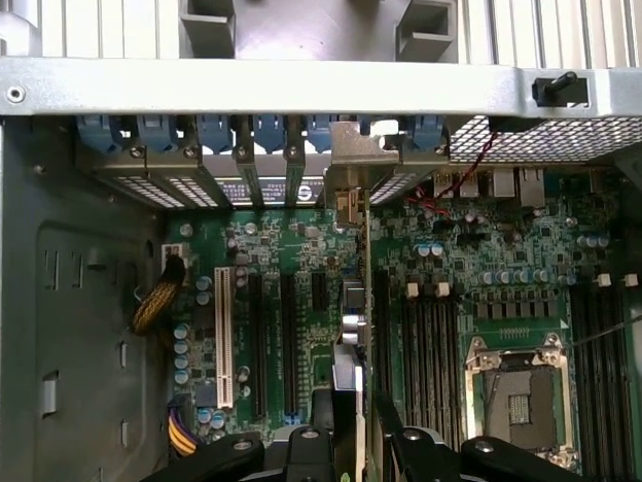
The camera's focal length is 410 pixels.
Using depth, how far is the CPU socket at (521, 401) from the gpu at (348, 380)?
A: 2.145 meters
B: 0.209 meters
C: 0.454 meters
D: 0.987 meters
B
Is the distance from the camera to the gpu at (348, 380) smaller than the distance from the camera to the CPU socket at (521, 401)?
A: No
B: Yes
B
Quick one: the surface at (289, 359) nearer the lens than the surface at (325, 53)?
A: No
B: Yes
B
Say the depth of the surface at (393, 316).
A: 0.443 meters
B: 0.721 meters
C: 0.272 meters
C
what is distance of the surface at (161, 15) to the camera
A: 1.196 meters
B: 0.598 meters
C: 0.298 meters
D: 0.149 meters
C
The surface at (443, 119) is less than 0.3 meters from camera, true?
A: No
B: Yes
B
